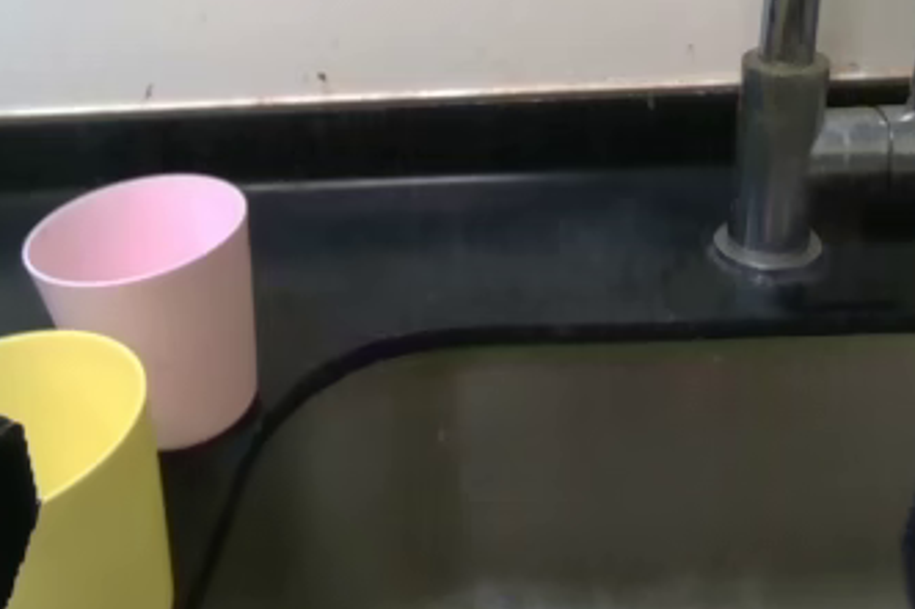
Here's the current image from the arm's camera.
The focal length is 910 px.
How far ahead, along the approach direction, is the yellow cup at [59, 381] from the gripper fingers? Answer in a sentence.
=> Moving straight along its axis, the tool tip reaches the level of the yellow cup at [59, 381] after 0.130 m.
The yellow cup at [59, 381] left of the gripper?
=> Yep
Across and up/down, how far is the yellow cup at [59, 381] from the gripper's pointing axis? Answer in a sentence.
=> Aligning the claw with the yellow cup at [59, 381] in the end effector's frame takes 0.124 m left and 0.107 m down.
